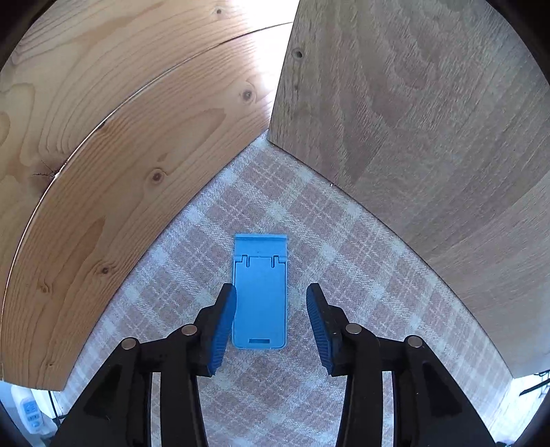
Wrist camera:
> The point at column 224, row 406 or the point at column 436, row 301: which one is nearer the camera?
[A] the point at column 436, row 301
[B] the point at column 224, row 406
[B] the point at column 224, row 406
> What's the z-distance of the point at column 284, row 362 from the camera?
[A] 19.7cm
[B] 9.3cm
[A] 19.7cm
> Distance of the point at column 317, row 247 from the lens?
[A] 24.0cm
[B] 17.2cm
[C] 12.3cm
[A] 24.0cm
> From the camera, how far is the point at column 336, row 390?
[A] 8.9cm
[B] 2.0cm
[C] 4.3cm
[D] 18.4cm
[D] 18.4cm
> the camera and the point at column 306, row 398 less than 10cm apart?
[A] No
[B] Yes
[A] No
